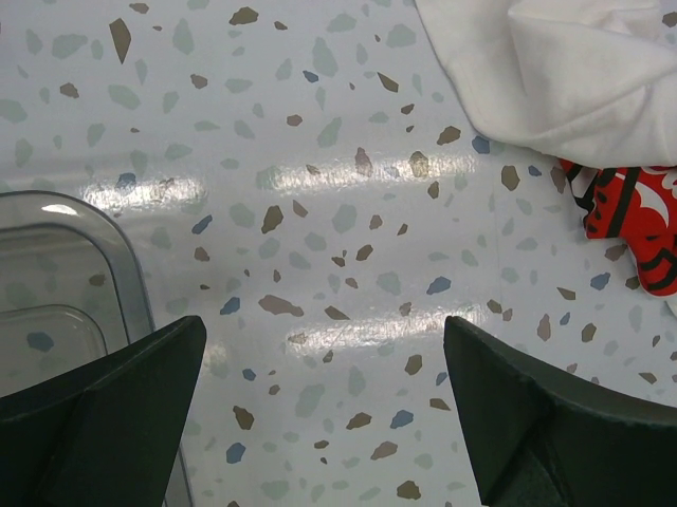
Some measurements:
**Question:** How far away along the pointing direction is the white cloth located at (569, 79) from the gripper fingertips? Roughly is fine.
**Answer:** 7in

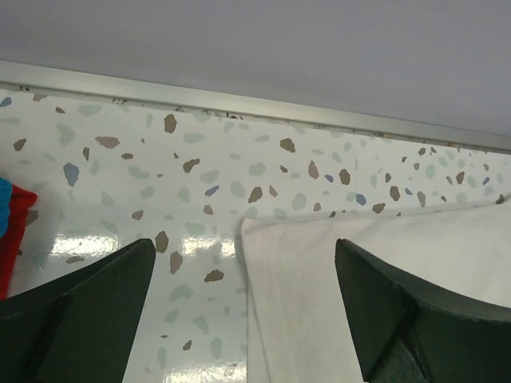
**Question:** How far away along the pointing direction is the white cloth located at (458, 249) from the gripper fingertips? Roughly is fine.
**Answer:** 5in

